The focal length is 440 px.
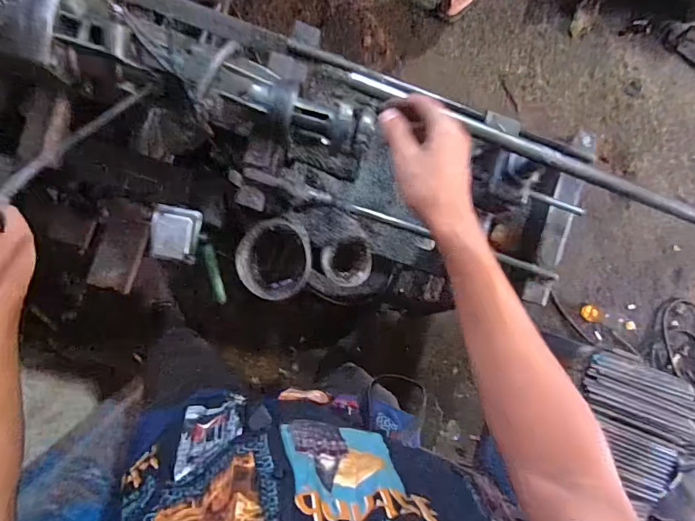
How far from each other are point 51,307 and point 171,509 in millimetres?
1141

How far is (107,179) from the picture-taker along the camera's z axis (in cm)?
106.8

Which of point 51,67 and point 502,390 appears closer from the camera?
point 502,390

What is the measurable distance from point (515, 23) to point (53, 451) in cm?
168.0

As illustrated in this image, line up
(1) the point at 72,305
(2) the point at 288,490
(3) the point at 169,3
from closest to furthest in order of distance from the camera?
1. (2) the point at 288,490
2. (3) the point at 169,3
3. (1) the point at 72,305

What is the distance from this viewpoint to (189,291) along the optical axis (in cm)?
130.8

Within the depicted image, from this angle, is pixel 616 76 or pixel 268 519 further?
pixel 616 76

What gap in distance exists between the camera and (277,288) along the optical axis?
72.6cm

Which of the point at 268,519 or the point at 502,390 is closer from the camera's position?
the point at 268,519

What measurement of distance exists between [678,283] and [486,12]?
3.711 ft

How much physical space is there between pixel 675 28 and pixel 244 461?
6.170 ft

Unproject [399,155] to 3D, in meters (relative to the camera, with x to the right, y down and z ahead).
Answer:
(0.044, -0.090, 0.373)

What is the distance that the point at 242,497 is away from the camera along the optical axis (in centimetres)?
30.5

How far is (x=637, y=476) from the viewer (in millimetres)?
1114

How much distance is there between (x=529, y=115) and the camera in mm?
1468

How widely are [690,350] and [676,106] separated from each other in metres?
0.855

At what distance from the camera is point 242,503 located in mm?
299

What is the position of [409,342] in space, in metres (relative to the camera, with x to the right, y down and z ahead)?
(0.194, 0.259, 1.374)

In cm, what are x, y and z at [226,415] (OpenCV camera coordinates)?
(-14.3, 18.2, 51.5)

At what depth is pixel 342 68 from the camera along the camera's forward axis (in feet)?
2.245

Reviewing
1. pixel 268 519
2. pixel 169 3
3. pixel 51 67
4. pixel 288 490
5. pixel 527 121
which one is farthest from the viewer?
pixel 527 121

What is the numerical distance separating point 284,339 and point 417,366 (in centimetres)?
42.5

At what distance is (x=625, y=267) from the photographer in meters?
1.515
